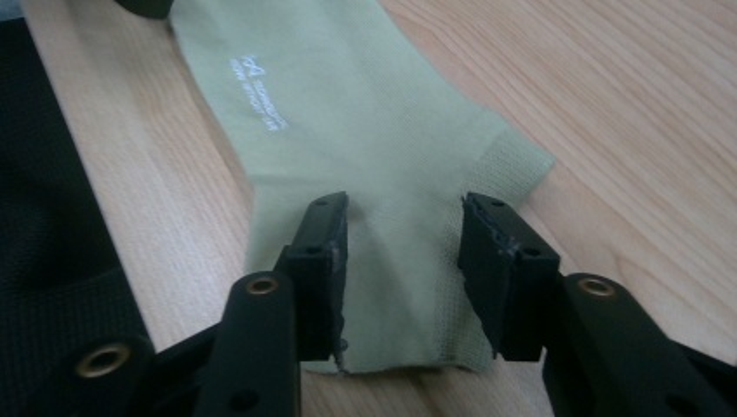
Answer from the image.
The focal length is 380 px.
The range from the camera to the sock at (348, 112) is 12.3 cm.
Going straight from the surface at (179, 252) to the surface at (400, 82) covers 9.2 cm.
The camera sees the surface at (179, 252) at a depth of 12.0 cm.
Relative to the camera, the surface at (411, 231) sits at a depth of 9.7 cm.
